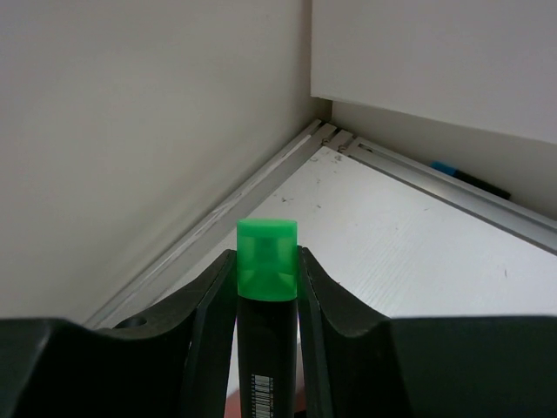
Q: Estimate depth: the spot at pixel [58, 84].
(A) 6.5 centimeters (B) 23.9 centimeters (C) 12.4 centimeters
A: (B) 23.9 centimeters
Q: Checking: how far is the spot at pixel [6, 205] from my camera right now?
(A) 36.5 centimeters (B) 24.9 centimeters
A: (B) 24.9 centimeters
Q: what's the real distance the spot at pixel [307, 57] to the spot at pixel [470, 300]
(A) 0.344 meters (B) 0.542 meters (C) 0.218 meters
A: (A) 0.344 meters
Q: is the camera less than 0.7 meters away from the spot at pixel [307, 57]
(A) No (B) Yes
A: (B) Yes
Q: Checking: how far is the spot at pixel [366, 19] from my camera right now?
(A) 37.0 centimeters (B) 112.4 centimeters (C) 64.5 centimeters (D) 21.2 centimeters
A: (A) 37.0 centimeters
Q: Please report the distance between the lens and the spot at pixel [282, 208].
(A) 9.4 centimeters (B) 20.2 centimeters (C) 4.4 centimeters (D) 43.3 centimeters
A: (D) 43.3 centimeters
